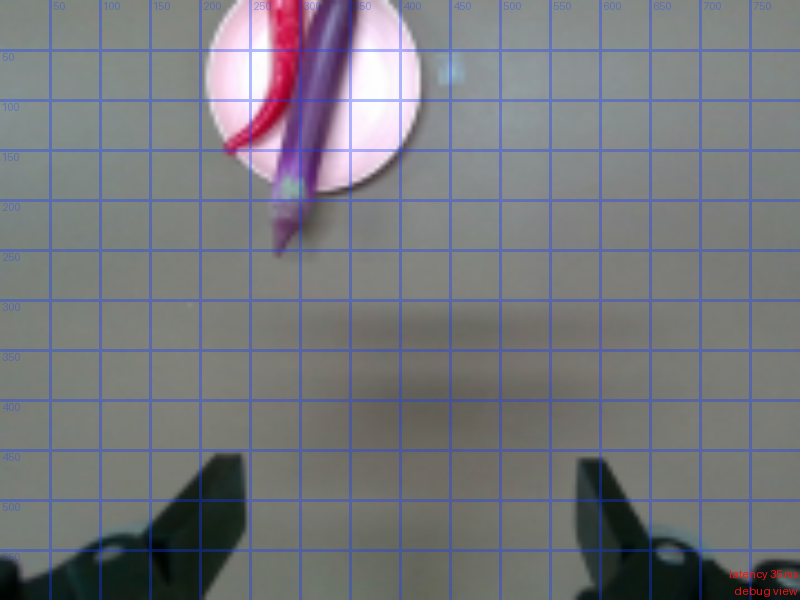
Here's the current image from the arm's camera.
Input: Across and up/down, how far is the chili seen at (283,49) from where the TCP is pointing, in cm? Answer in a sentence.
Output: Shift it 13.8 cm left and 22.0 cm up.
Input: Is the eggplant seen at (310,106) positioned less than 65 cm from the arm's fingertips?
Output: Yes.
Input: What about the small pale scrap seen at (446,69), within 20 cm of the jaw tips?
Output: No.
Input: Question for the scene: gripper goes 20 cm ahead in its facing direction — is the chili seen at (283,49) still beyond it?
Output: Yes.
